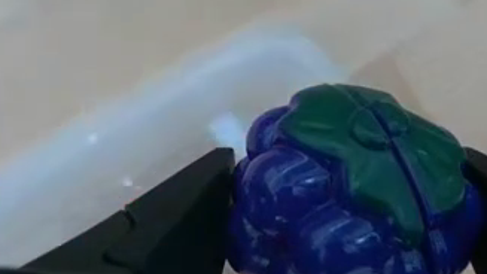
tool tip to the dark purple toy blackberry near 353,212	3.3 centimeters
